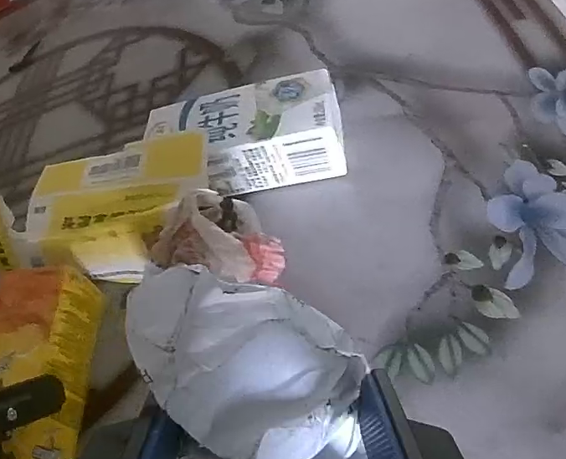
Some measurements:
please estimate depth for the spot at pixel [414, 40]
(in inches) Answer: ~13 in
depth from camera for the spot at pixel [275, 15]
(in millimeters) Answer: ~394 mm
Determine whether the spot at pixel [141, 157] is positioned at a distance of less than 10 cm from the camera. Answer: no
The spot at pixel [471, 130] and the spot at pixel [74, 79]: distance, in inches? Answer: ~14 in
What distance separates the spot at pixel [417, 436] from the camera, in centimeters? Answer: ~9 cm
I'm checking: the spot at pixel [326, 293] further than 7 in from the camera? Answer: yes
